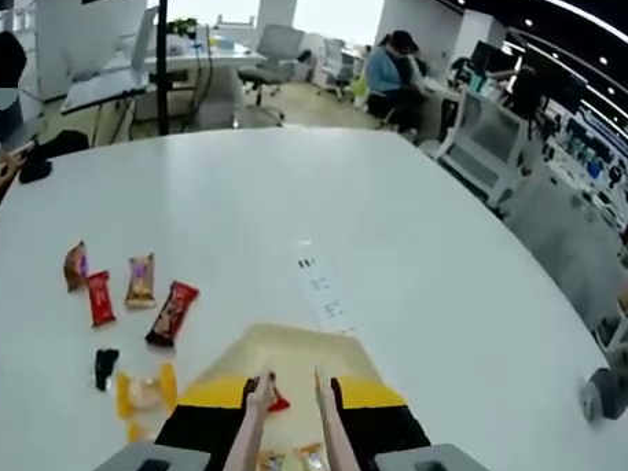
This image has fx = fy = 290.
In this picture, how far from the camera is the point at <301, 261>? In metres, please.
It's 0.424 m away.
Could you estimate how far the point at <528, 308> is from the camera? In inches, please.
Somewhere near 18.0 in.
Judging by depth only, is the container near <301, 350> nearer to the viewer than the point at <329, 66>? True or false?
true
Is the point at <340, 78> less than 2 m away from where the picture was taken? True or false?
false
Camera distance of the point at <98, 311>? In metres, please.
Depth: 0.270 m.
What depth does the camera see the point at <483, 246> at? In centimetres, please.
It's roughly 57.1 cm from the lens.
